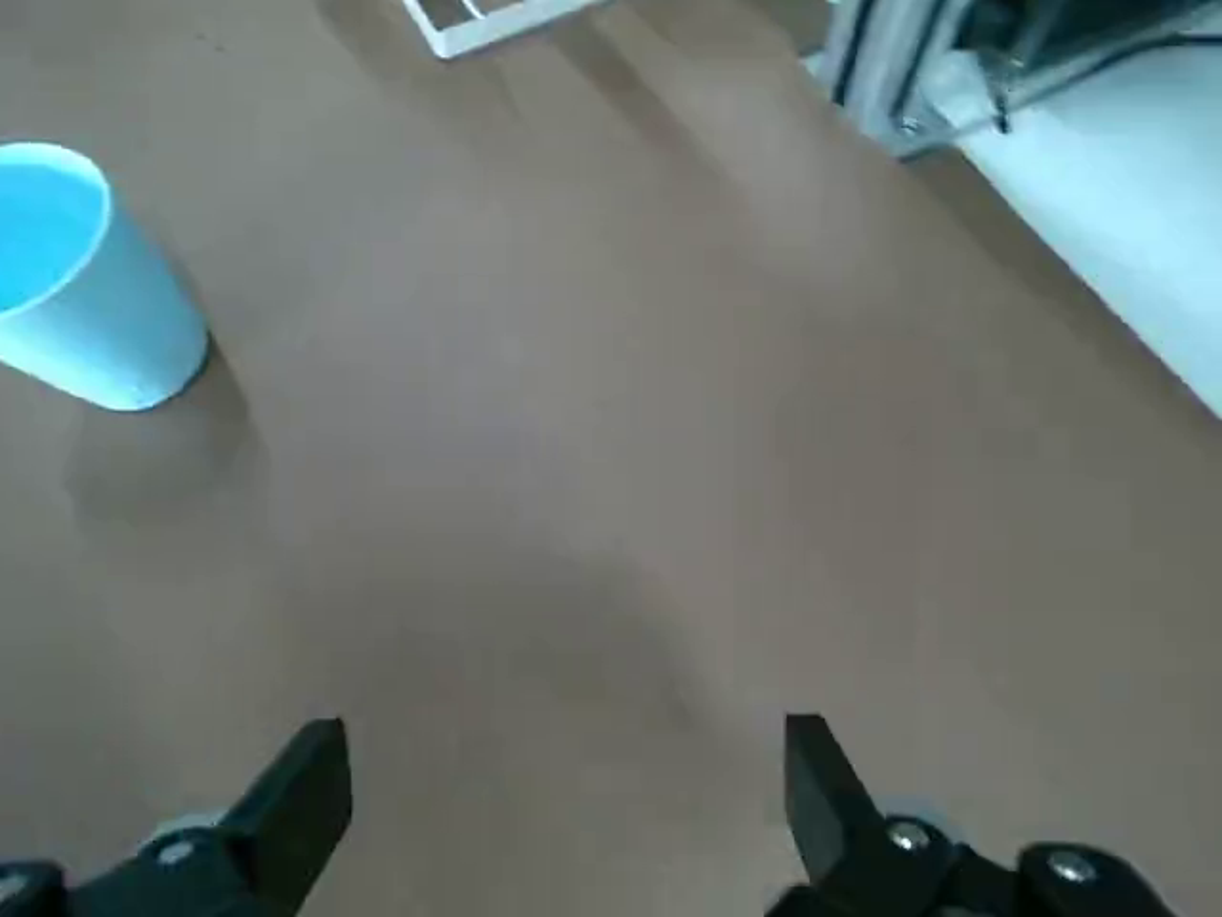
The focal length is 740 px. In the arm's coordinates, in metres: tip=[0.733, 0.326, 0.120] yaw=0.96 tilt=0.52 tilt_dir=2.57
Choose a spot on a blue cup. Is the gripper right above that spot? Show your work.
Blue cup: at (100, 323)
Going straight down, the gripper lands at: (598, 743)
Gap right in the image ≈ -0.182 m
Gap up in the image ≈ 0.143 m
Image right, in the arm's axes = (cos(yaw), sin(yaw)) = (cos(0.96), sin(0.96)) = (0.574, 0.819)
Image up, in the arm's axes = (-sin(yaw), cos(yaw)) = (-0.819, 0.574)
Move = gap right · image right + gap up · image up = -0.182 · (0.574, 0.819) + 0.143 · (-0.819, 0.574) = (-0.222, -0.067) m
New position = tip + move = (0.733, 0.326) + (-0.222, -0.067) = (0.511, 0.259) m
Length of the move = √((-0.222)² + (-0.067)²) = 0.232 m
Lined up (within 0.02 m)? 0.232 ≥ 0.02, so no
